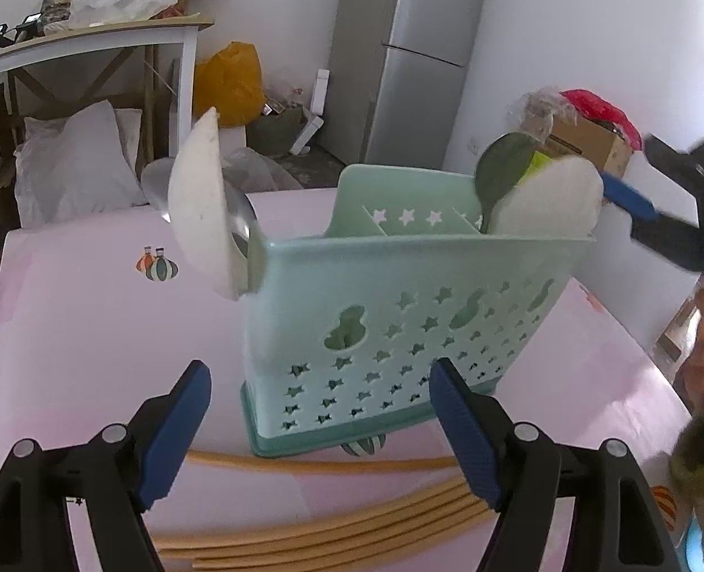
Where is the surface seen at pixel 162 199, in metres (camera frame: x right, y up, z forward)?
(-0.076, 0.035, 0.122)

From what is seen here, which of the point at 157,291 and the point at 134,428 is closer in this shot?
the point at 134,428

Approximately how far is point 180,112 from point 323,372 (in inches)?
29.92

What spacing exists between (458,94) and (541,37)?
64.6 cm

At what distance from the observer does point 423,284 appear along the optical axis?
122 mm

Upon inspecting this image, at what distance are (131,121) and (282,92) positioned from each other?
36.00 inches

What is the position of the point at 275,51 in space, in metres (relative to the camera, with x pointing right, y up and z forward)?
(-0.403, 1.317, 1.589)

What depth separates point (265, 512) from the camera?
0.146 m

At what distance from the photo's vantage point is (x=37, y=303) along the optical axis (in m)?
0.197

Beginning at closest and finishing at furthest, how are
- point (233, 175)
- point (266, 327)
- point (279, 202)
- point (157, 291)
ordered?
point (266, 327)
point (157, 291)
point (279, 202)
point (233, 175)

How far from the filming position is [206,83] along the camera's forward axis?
1195 millimetres

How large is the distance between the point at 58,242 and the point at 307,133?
1796 mm

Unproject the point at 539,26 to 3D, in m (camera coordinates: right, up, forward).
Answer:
(1.012, 1.310, 1.211)

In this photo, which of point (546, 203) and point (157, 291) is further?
point (157, 291)

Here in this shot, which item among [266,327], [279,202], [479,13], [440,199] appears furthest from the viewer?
[479,13]

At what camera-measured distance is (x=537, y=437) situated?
0.231 feet

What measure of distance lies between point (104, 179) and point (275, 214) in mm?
1077

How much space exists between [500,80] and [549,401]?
75.01 inches

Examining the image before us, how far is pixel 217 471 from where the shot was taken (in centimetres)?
15.7

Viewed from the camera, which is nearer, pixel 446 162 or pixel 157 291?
pixel 157 291

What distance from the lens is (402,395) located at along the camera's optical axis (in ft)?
0.588

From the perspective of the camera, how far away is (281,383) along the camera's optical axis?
133mm

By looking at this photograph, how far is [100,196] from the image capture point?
1.007 meters
